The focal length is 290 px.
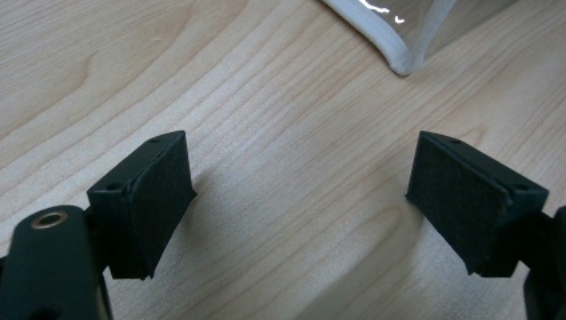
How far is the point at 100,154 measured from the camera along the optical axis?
0.384 ft

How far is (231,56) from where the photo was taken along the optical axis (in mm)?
140

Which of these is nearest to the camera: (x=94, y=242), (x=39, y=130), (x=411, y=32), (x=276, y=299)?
(x=94, y=242)

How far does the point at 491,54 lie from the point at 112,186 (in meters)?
0.175

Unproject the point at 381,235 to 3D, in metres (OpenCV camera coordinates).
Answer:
(0.037, 0.028, 0.107)

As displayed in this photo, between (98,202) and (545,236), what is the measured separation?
0.099 m

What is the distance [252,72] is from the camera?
0.136 m

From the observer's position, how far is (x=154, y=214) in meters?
0.075

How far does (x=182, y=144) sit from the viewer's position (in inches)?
3.62

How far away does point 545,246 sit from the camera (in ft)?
0.206

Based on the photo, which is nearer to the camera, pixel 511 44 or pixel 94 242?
pixel 94 242

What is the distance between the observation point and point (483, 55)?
144mm

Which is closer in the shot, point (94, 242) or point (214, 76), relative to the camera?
point (94, 242)

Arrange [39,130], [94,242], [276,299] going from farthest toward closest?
1. [39,130]
2. [276,299]
3. [94,242]

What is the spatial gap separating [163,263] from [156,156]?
45 millimetres

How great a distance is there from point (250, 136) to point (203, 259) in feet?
0.168

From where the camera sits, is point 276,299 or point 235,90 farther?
point 235,90

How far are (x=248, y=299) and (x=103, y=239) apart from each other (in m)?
0.052

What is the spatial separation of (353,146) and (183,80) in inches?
3.23

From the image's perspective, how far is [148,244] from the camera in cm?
7.3

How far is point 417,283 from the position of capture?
101 mm

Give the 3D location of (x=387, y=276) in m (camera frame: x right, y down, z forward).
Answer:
(0.037, 0.041, 0.101)

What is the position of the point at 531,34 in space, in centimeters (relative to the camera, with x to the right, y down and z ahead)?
(13.2, -6.6, 15.1)
